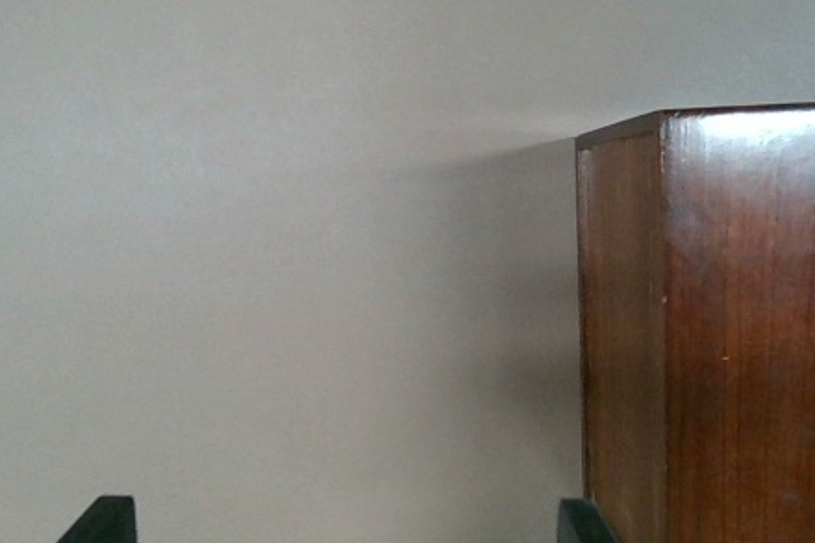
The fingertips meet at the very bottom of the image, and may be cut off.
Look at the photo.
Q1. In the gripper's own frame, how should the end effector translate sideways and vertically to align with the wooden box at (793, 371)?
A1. right 256 millimetres, down 26 millimetres

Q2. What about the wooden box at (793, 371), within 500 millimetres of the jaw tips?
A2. yep

